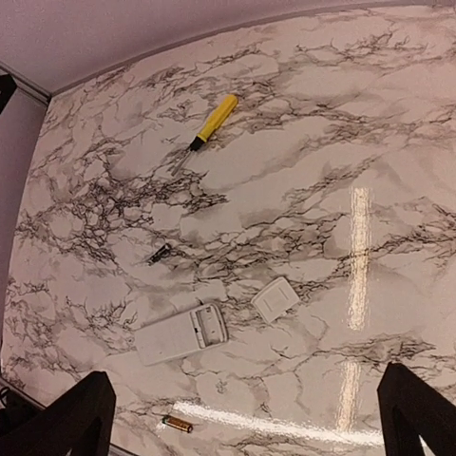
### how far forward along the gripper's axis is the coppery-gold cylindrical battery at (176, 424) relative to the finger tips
approx. 6.1 in

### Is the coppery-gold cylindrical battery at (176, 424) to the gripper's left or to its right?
left

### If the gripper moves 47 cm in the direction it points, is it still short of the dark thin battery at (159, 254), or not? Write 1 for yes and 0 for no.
0

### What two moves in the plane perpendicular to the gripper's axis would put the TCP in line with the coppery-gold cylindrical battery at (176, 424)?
left: 3.4 in, then down: 12.3 in

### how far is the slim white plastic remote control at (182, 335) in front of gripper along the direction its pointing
approx. 8.8 in

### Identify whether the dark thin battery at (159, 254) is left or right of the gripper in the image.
left

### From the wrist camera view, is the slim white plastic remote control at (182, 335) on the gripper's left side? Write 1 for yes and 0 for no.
1

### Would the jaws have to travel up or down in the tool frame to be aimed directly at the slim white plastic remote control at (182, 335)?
down

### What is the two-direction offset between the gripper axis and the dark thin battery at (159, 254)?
left: 4.5 in, then down: 5.7 in

